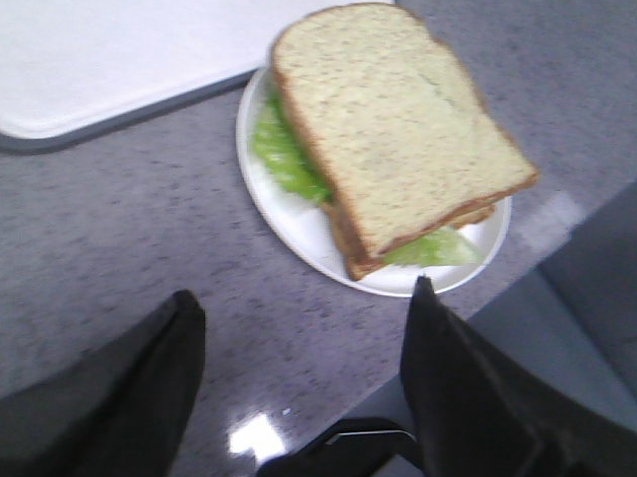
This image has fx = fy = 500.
- The surface at [86, 158] or the surface at [612, 101], which one's closer?
- The surface at [86, 158].
- How far away from the viewer does the surface at [240, 128] sit, in centimeters?
- About 28.7 cm.
- Find which of the surface at [467, 135] and the surface at [621, 172] lies farther from the camera.
- The surface at [621, 172].
- Identify the one closer to the camera: the surface at [602, 128] or the surface at [48, 342].
- The surface at [48, 342].
